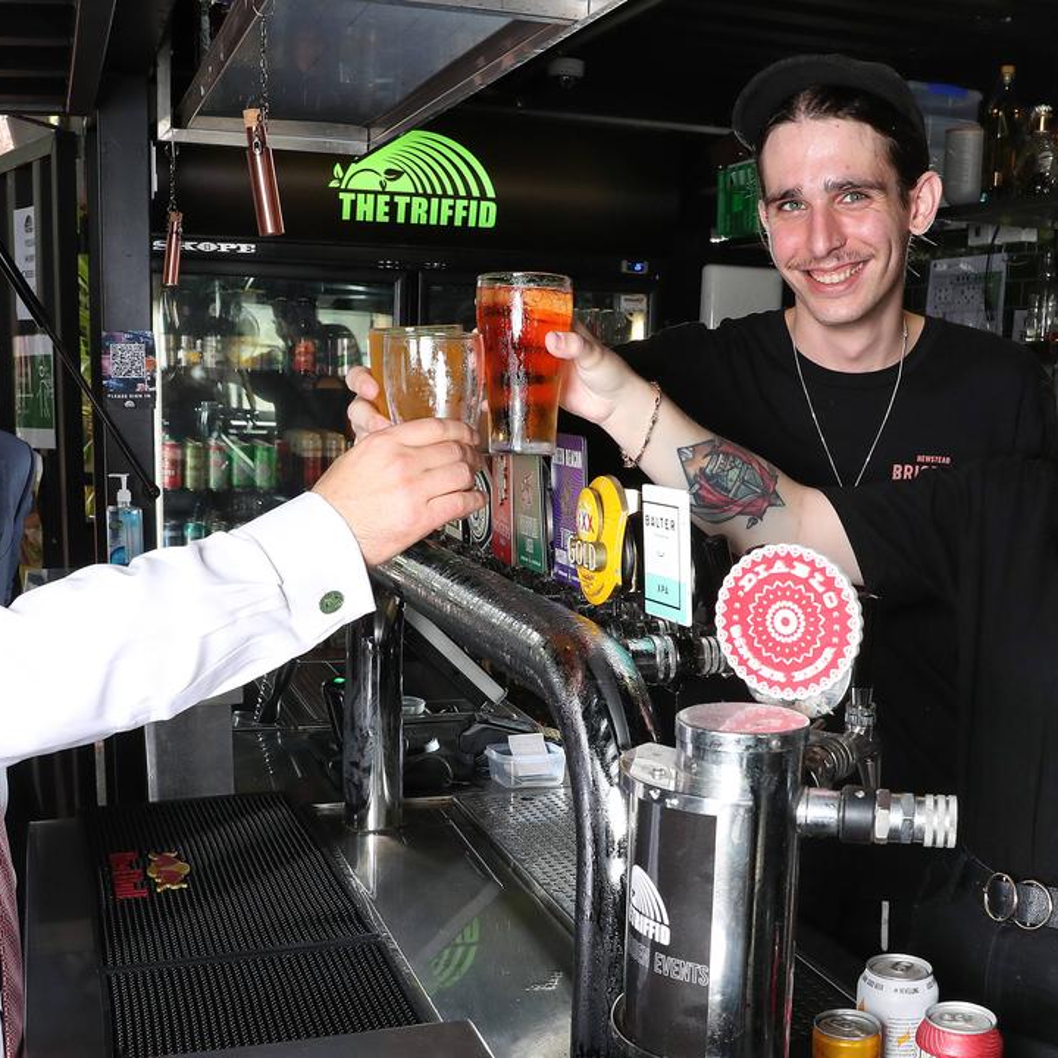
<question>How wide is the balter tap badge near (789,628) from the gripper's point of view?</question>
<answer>0.09 m</answer>
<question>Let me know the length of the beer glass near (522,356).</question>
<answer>0.15 m</answer>
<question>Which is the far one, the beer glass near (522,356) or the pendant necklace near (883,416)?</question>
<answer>the pendant necklace</answer>
